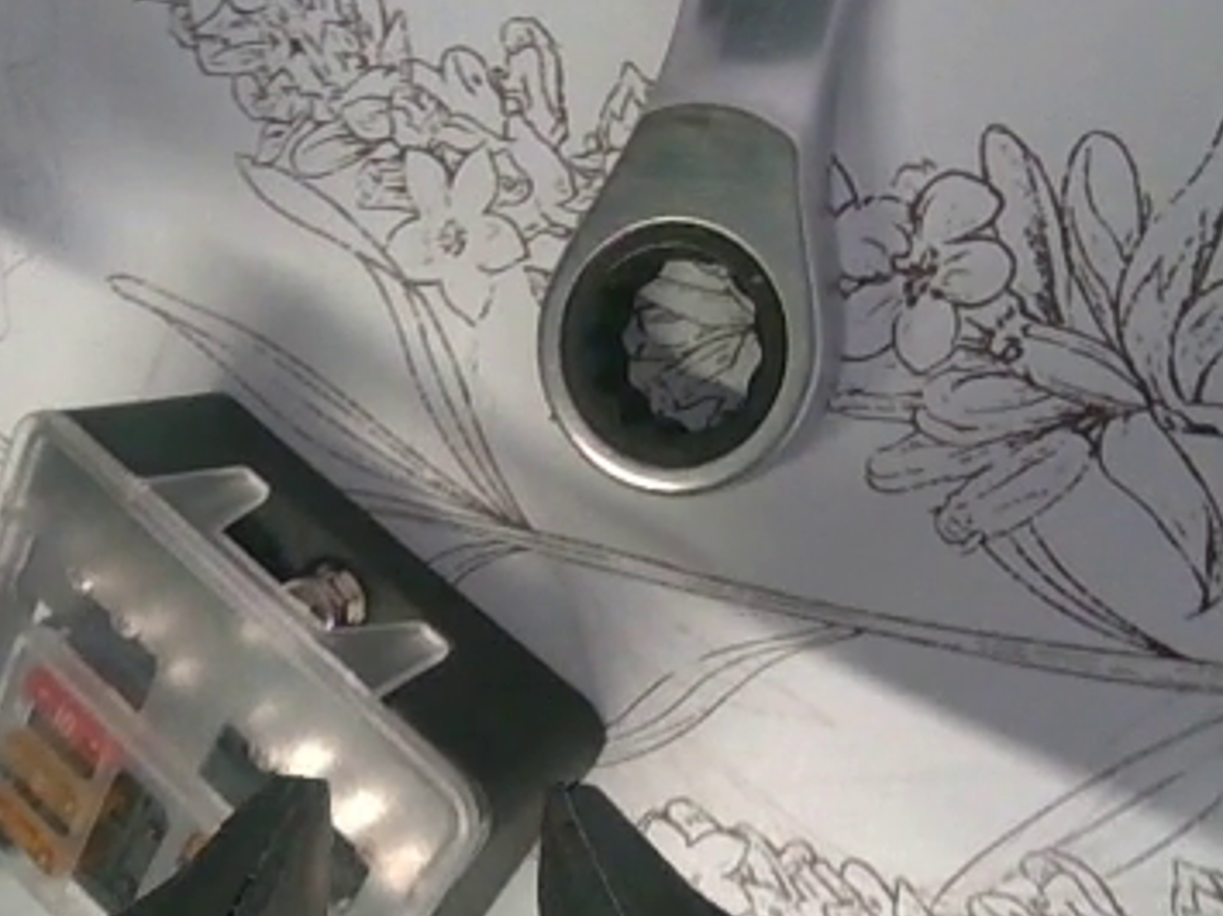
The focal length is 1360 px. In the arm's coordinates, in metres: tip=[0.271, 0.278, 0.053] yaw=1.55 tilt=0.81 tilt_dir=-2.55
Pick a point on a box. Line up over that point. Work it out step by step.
Box: pixel (163, 717)
Where the gripper would land: (479, 768)
Error right in the picture ≈ -0.047 m
Error up in the picture ≈ 0.000 m
Picture right, in the arm's axes = (cos(yaw), sin(yaw)) = (cos(1.55), sin(1.55)) = (0.021, 1.000)
Picture up, in the arm's axes = (-sin(yaw), cos(yaw)) = (-1.000, 0.021)
Move = error right × picture right + error up × picture up = -0.047 × (0.021, 1.000) + 0.000 × (-1.000, 0.021) = (-0.001, -0.047) m
Goal = tip + move = (0.271, 0.278) + (-0.001, -0.047) = (0.270, 0.231) m
Length of the move = √((-0.001)² + (-0.047)²) = 0.047 m
Lined up before moving (within 0.02 m)? 0.047 ≥ 0.02, so no
